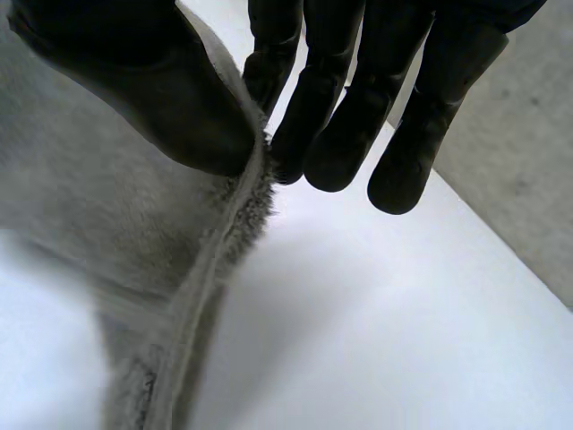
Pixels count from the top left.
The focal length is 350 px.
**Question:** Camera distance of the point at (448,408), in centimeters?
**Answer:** Approximately 34.4 centimeters

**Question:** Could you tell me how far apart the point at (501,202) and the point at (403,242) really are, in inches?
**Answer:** Approximately 8.3 inches

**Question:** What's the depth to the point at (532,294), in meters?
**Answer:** Approximately 0.493 meters

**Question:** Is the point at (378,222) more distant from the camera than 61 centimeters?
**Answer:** No

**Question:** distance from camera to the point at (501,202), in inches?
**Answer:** Approximately 21.5 inches

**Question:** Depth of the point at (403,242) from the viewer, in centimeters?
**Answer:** Approximately 45.7 centimeters

